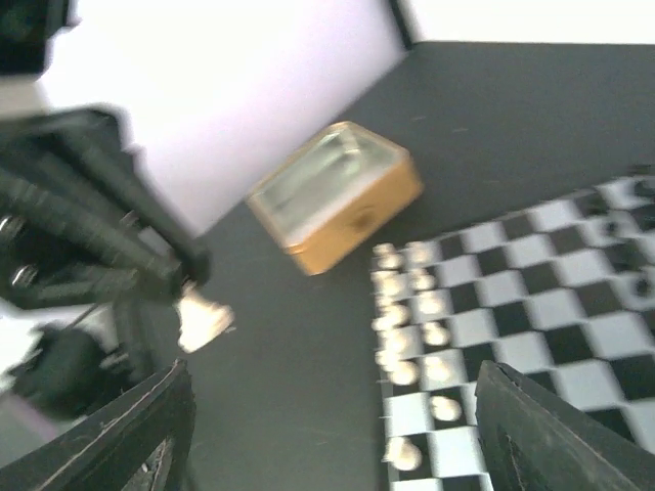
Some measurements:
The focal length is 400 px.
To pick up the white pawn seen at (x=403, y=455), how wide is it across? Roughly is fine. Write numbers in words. Three centimetres
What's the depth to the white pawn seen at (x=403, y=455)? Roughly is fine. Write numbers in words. Twenty-nine centimetres
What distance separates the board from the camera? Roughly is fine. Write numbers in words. Thirty-three centimetres
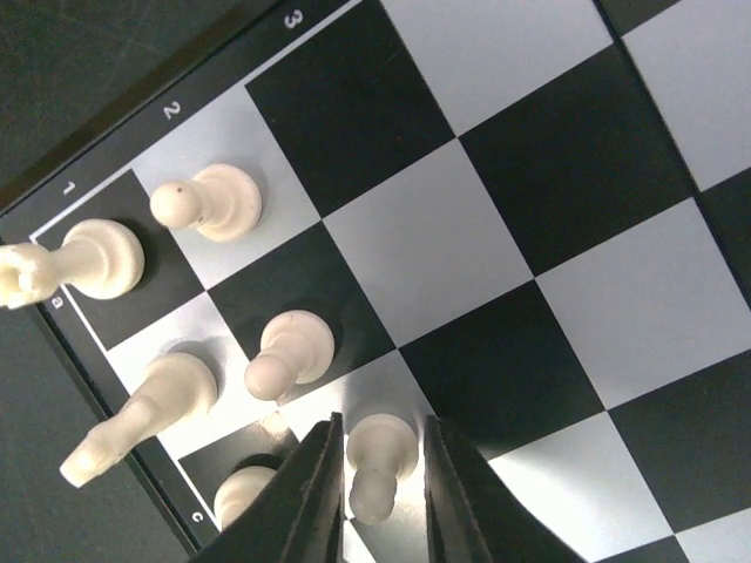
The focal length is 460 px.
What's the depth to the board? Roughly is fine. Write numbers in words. Nine centimetres
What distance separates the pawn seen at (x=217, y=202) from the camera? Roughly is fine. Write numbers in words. Nine centimetres
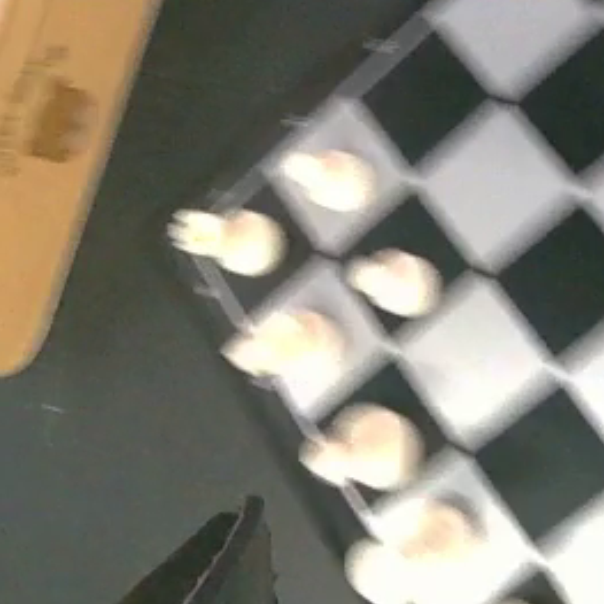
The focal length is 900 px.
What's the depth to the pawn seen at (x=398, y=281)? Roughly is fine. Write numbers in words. Twenty-three centimetres
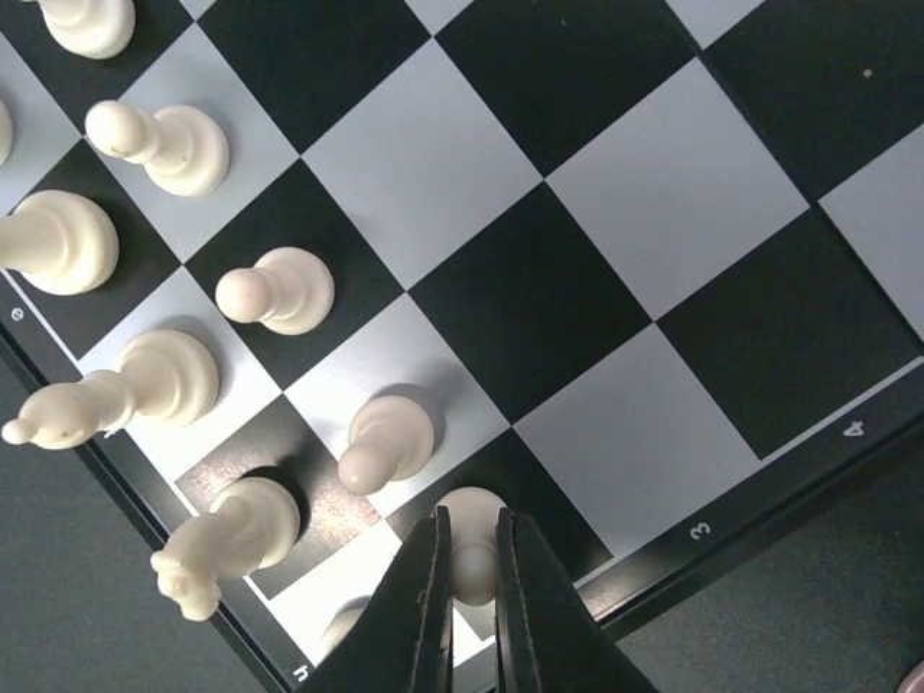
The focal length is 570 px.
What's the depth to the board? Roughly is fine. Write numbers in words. Ten centimetres
